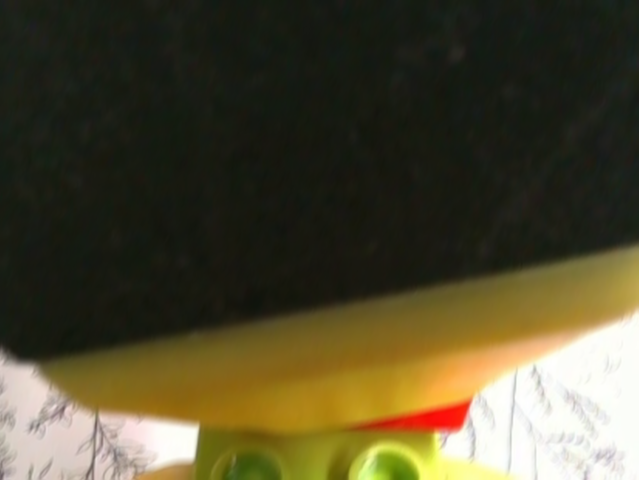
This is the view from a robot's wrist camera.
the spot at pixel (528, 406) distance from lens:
19.7 cm
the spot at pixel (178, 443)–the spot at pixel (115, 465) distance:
2.0 cm
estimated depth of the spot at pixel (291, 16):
2.4 cm
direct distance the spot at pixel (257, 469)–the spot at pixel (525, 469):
13.7 cm
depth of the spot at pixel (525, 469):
18.2 cm
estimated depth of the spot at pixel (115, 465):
17.9 cm
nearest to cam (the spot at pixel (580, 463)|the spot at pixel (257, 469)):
the spot at pixel (257, 469)
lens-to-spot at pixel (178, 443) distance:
18.5 cm
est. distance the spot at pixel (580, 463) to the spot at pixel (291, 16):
19.5 cm
